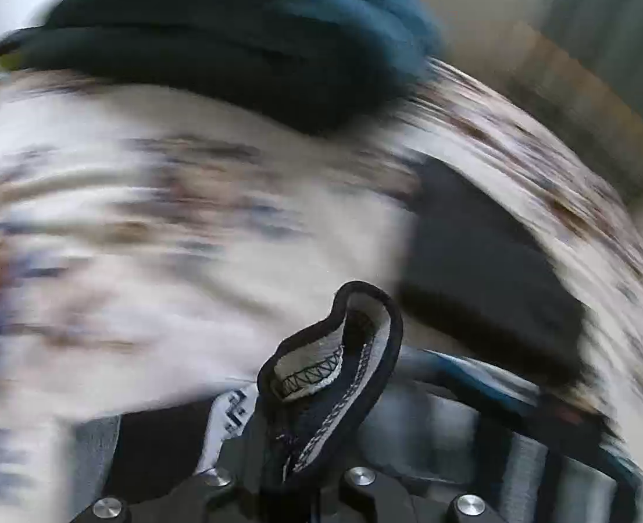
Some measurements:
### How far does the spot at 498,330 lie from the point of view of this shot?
13.1 inches

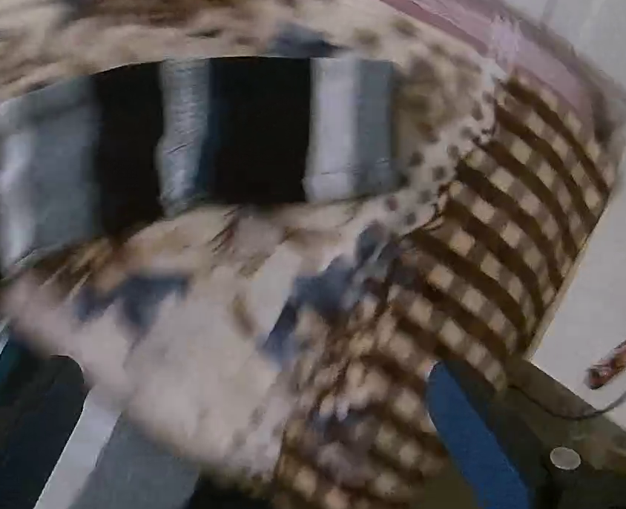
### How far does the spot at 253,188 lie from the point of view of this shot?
11.5 inches

